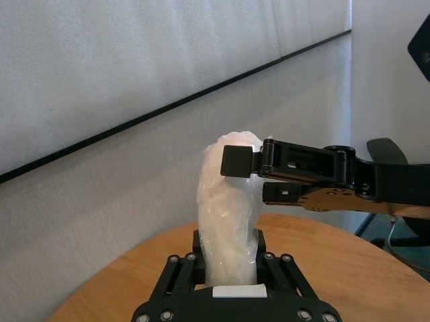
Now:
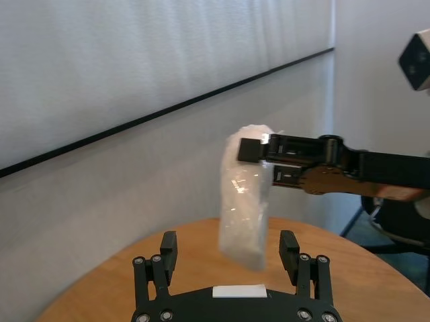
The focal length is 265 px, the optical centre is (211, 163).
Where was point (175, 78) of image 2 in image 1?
[179, 72]
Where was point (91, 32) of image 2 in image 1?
[87, 28]
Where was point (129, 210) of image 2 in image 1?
[136, 209]
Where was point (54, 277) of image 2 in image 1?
[64, 278]
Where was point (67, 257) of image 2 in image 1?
[75, 258]
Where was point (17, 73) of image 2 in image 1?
[13, 75]
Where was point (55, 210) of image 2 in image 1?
[61, 212]
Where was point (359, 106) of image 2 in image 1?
[380, 92]
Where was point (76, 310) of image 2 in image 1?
[85, 311]
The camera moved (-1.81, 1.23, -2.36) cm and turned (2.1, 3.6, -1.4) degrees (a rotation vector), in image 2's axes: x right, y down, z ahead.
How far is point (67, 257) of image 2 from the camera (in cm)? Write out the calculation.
In image 1: (75, 258)
Lens distortion: small
Corrected for the turn = (75, 258) rotated by (-2.1, -3.6, 1.4) degrees = (49, 269)
Shift in x = 49 - 67 = -18 px
Pixels from centre = 49 - 211 = -162 px
Depth = (focal length × move right - pixels from centre × move ahead) / shift = (265 × (-1.81) - (-162) × (-2.36)) / (-18) = (-479.65 - 382.32) / (-18) = -861.97 / (-18) = 47.9 cm
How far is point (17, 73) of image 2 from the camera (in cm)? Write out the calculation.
In image 1: (13, 75)
Lens distortion: small
Corrected for the turn = (13, 75) rotated by (-2.1, -3.6, 1.4) degrees = (-9, 76)
Shift in x = -9 - 17 = -26 px
Pixels from centre = -9 - 211 = -220 px
Depth = (focal length × move right - pixels from centre × move ahead) / shift = (265 × (-1.81) - (-220) × (-2.36)) / (-26) = (-479.65 - 519.2) / (-26) = -998.85 / (-26) = 38.4 cm
